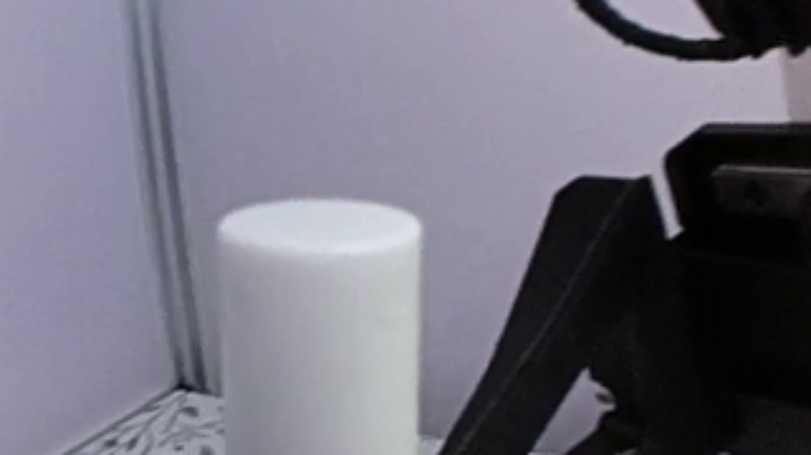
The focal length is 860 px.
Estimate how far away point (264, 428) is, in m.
0.06
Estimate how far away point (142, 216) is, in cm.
89.2
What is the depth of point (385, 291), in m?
0.06
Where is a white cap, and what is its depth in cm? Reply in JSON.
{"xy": [317, 274], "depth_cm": 5.9}
